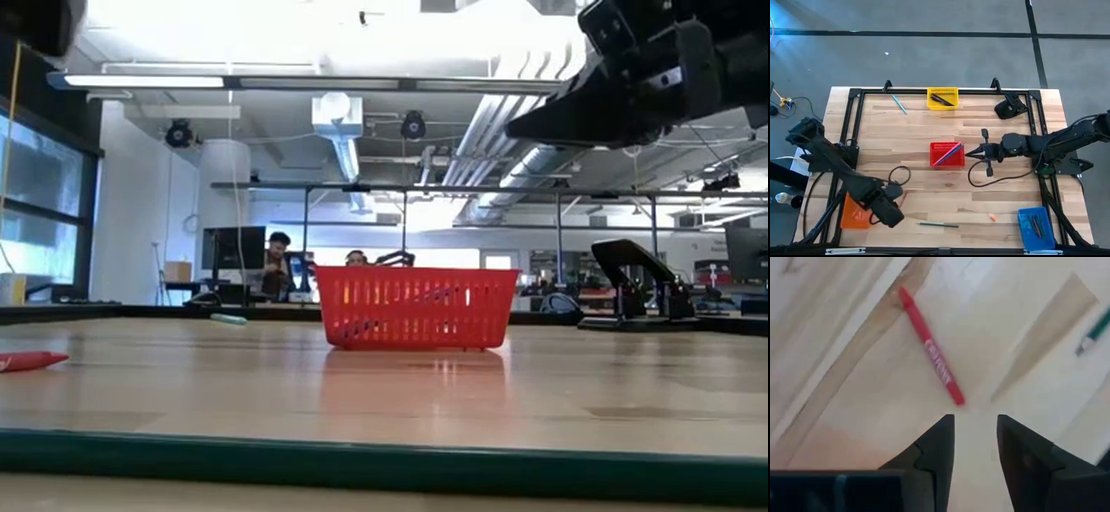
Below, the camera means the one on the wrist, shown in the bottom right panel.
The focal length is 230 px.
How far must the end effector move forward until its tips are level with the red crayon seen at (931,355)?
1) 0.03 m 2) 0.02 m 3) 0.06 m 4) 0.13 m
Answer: 3) 0.06 m
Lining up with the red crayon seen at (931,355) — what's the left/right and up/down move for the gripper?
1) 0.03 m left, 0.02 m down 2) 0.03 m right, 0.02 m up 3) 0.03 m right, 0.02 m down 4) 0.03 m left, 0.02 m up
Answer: 4) 0.03 m left, 0.02 m up
